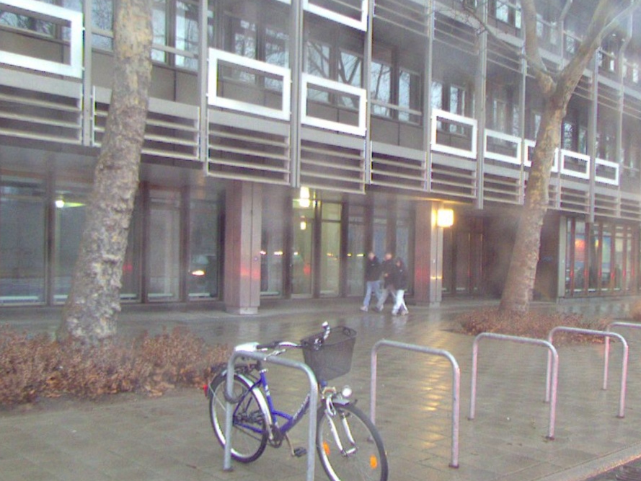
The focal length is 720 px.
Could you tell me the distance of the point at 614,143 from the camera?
106 ft

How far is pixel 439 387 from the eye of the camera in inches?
336

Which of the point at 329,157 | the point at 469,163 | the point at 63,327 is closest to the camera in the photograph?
the point at 63,327

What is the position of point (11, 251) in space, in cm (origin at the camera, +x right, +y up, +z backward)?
(-1174, -41, -2676)

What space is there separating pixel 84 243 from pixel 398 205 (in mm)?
17778

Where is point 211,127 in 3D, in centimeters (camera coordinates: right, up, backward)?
(-222, 220, -1458)

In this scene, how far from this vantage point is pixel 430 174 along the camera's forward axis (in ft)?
64.4

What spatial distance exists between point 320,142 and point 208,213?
6.50 meters

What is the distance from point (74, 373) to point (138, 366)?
796mm

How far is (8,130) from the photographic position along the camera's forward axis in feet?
38.0

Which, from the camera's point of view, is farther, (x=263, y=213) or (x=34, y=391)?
(x=263, y=213)

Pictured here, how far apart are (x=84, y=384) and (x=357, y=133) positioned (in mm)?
13309

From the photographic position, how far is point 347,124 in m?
17.3

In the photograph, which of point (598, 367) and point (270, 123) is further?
point (270, 123)

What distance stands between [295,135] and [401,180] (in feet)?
13.5

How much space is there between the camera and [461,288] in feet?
99.4

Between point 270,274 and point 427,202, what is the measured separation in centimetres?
529

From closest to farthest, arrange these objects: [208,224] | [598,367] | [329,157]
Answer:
[598,367] → [329,157] → [208,224]

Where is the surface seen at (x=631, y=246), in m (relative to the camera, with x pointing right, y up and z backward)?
(13.61, -0.27, -31.92)

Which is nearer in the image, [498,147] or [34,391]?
[34,391]

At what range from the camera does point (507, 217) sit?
94.6ft

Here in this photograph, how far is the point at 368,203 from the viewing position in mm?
24338

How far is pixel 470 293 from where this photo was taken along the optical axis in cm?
2849
